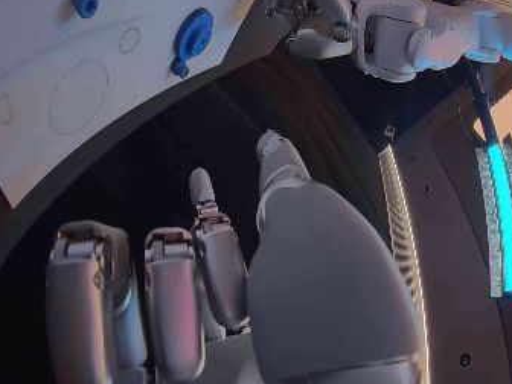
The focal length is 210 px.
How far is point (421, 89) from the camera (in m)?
2.120
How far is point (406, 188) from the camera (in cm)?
200.6
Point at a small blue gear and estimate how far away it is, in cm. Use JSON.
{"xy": [195, 34], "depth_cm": 20.4}
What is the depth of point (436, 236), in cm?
137.9
